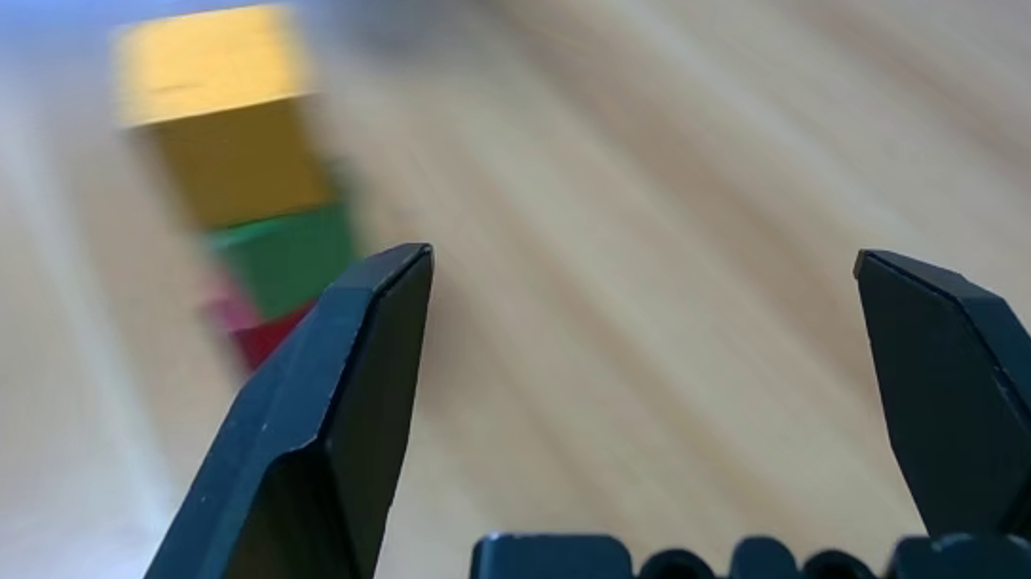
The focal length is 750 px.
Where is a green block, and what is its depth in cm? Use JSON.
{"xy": [285, 257], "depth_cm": 20.7}
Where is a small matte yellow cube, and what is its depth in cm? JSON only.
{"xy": [215, 84], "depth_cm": 17.8}
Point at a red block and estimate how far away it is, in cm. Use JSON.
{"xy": [253, 336], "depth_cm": 22.3}
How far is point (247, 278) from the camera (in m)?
0.20
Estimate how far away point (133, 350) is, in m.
0.26
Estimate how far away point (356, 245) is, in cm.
22.6
